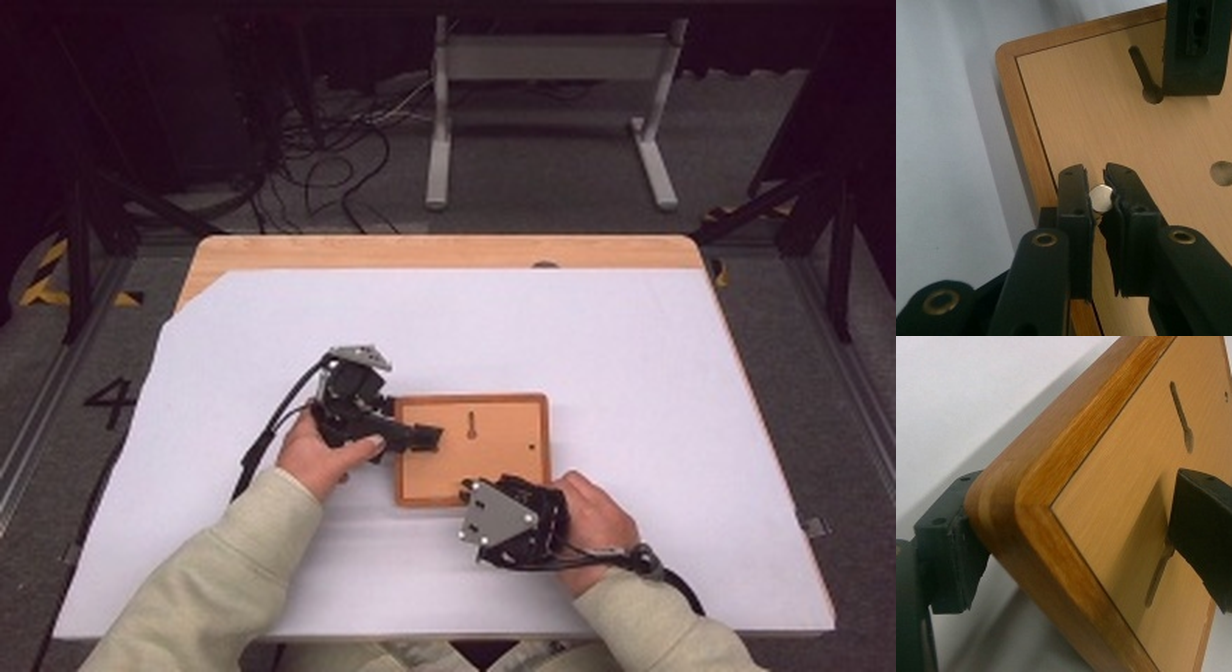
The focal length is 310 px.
What's the range from the camera to the board @ x=1192, y=210? I need it in centimeters.
The board @ x=1192, y=210 sits about 11.3 cm away.
What's the range from the camera to pixel x=1096, y=176? I need it in centimeters.
Pixel x=1096, y=176 sits about 11.7 cm away.
What's the range from the camera to pixel x=951, y=20? I need it in centimeters.
Pixel x=951, y=20 sits about 14.7 cm away.
